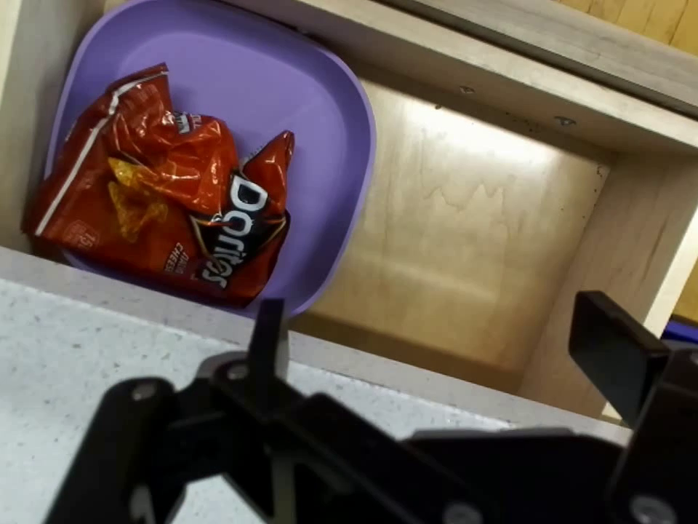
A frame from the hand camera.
Is the 6 cm finger gap wide enough to fit the chip bag @ 153,202?
Answer: No
As the camera sees it, how much left or right, up or down, and forward or back does the purple tray @ 256,77 need to travel to get to the chip bag @ 153,202?
Answer: Left by 5.2 cm, then down by 8.1 cm, then back by 3.4 cm
